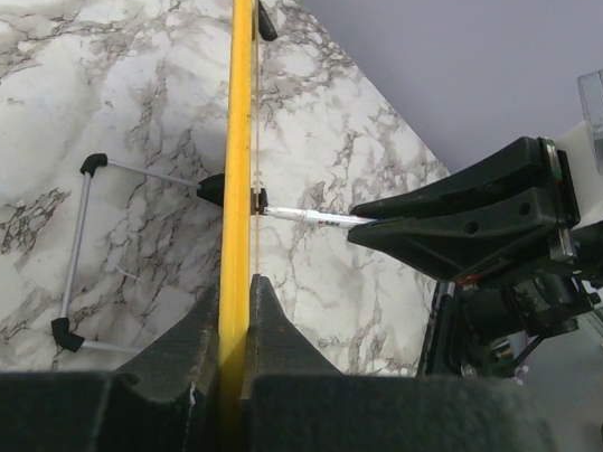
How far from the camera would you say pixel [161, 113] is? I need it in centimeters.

Around 45.0 centimeters.

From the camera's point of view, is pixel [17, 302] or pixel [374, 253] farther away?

Farther: pixel [374, 253]

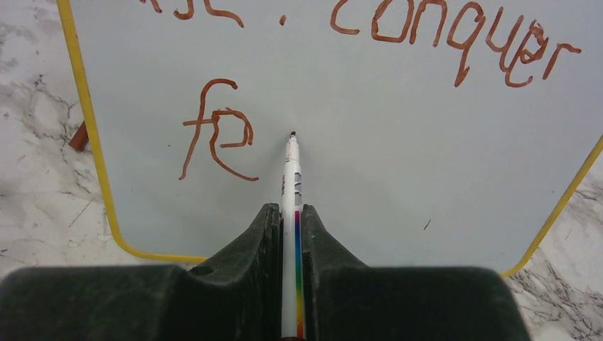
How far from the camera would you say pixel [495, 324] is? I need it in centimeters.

Around 3.1 centimeters.

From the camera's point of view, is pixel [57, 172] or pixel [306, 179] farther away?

Farther: pixel [57, 172]

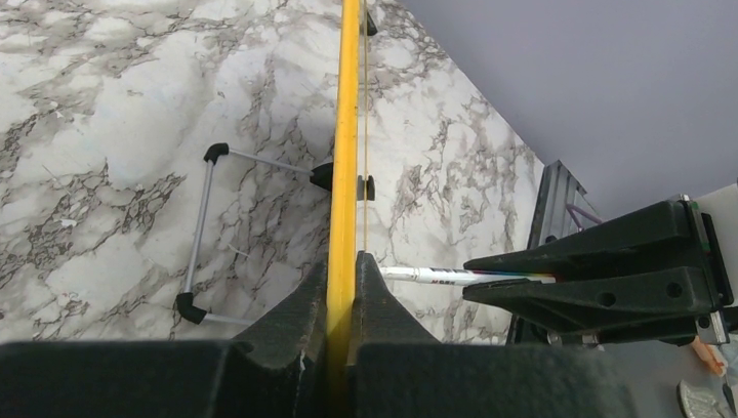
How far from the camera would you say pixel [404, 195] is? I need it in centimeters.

Around 52.7 centimeters.

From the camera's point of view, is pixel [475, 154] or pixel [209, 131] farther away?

Farther: pixel [475, 154]

